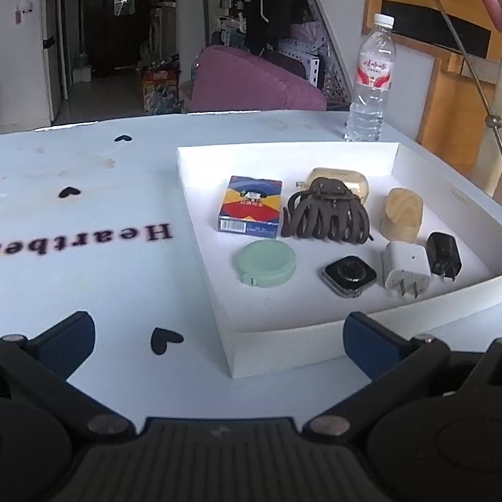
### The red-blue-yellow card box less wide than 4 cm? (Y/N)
N.

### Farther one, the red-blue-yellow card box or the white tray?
The red-blue-yellow card box.

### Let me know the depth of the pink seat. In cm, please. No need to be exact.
111 cm.

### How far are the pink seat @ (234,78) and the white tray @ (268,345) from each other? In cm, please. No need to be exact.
104 cm.

